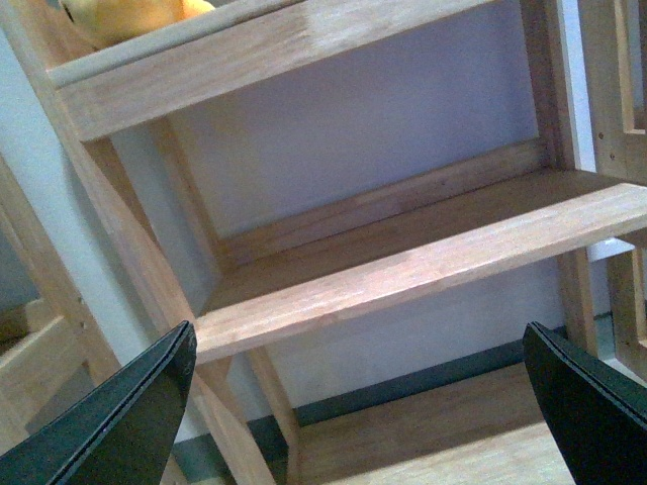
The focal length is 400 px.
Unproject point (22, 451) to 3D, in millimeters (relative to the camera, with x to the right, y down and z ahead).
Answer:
(-46, 31, 61)

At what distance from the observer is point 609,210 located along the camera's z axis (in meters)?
0.478

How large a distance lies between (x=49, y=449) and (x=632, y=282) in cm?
90.0

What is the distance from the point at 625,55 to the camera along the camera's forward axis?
57.2 centimetres

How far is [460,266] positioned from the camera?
18.16 inches

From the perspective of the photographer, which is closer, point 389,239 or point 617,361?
point 389,239

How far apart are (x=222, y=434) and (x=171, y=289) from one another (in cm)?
19.4

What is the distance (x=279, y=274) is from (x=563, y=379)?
1.800 feet

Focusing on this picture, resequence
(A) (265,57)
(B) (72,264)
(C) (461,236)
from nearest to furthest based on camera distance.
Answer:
1. (A) (265,57)
2. (C) (461,236)
3. (B) (72,264)

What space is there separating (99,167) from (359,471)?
646 millimetres

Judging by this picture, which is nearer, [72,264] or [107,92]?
[107,92]

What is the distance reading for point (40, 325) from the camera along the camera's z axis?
0.664m

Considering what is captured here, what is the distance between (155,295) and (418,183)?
467 mm

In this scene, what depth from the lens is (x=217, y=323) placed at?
0.518 m

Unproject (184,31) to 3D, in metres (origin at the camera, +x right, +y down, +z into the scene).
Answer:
(-0.129, -0.200, 0.371)

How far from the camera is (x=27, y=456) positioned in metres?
0.060

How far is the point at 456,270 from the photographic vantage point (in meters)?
0.453

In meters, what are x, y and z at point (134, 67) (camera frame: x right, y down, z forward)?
(-0.177, -0.168, 0.374)

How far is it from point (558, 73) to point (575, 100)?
5.2 centimetres

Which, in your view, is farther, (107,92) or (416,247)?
(416,247)

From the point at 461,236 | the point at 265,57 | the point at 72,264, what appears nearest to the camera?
the point at 265,57

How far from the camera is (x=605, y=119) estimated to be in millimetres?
618

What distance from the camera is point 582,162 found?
0.654 meters
